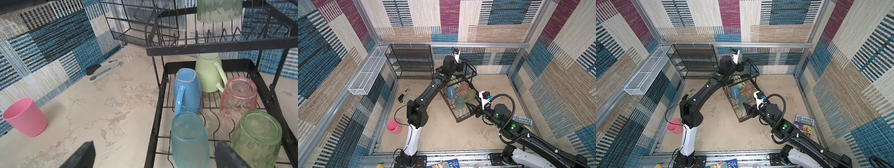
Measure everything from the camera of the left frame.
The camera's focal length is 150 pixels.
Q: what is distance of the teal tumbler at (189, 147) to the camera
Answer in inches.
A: It's 10.3 in away.
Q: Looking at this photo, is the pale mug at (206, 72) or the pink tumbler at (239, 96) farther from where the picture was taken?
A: The pale mug, I'd say.
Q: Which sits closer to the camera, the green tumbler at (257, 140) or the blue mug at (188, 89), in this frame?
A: It looks like the green tumbler is nearer.
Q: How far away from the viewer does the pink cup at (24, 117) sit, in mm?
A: The depth is 451 mm.
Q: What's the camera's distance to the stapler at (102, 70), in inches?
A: It's about 26.7 in away.
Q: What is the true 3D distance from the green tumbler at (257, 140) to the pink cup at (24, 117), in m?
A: Somewhere around 0.601 m.
